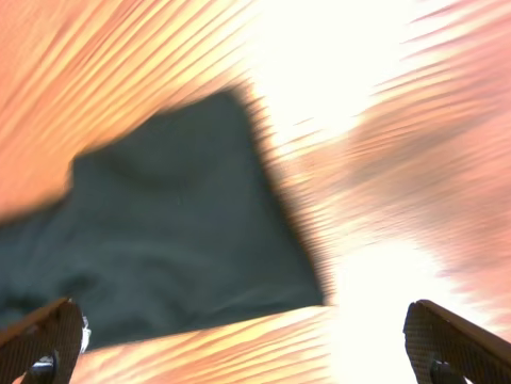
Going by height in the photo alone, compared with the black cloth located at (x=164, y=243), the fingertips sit lower.
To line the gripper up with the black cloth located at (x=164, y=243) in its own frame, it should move 0.066m left and 0.087m down.
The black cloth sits 0.284m from the camera.
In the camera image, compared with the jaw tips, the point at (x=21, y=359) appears lower.
